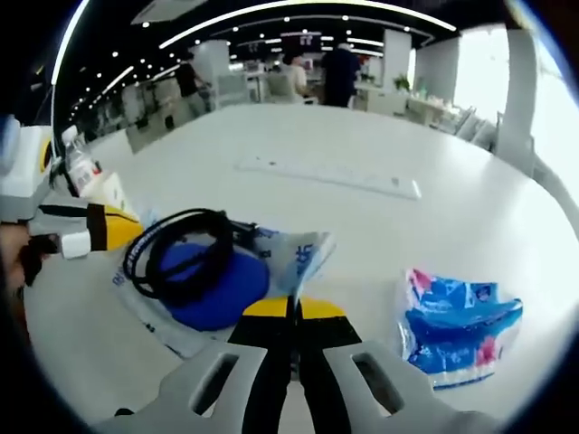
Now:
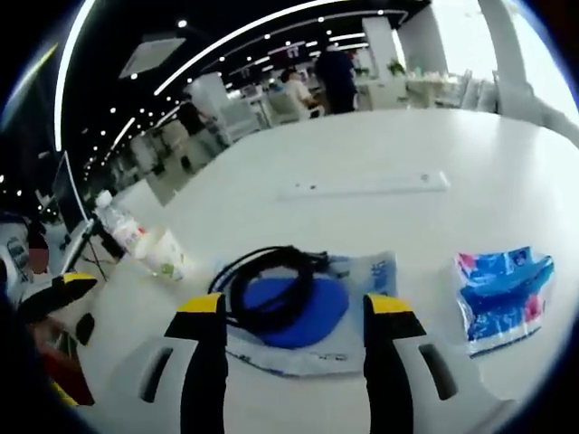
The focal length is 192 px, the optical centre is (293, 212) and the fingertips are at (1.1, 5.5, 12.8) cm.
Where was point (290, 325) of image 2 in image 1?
[199, 300]
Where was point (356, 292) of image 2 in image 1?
[278, 278]
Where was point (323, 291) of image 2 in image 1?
[242, 269]
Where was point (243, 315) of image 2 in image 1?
[157, 280]
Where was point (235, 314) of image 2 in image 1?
[149, 279]
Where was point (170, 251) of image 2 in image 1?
[112, 196]
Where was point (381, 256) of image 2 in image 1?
[309, 237]
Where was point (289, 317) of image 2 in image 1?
[200, 292]
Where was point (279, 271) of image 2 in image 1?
[203, 238]
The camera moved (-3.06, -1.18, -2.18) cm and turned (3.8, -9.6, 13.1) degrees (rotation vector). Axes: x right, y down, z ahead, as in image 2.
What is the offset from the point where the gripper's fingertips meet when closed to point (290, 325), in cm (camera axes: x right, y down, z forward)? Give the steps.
In image 1: (199, 300)
Lens distortion: too large to triangulate
Depth ~ 14.8 cm
Right of the camera ~ -0.2 cm
Down from the camera ~ 9.8 cm
From the fingertips = (right, down, depth) - fingertips = (-0.2, 9.8, 14.8) - (1.1, 5.5, 12.8) = (-1.3, 4.3, 2.0) cm
If I closed now, would that point be between the fingertips? no
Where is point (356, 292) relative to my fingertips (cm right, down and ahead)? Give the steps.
In image 1: (278, 278)
Lens distortion: too large to triangulate
Depth ~ 15.4 cm
Right of the camera ~ 5.6 cm
Down from the camera ~ 7.1 cm
From the fingertips = (right, down, depth) - fingertips = (5.6, 7.1, 15.4) - (1.1, 5.5, 12.8) = (4.5, 1.6, 2.6) cm
If I closed now, would that point be between the fingertips? no
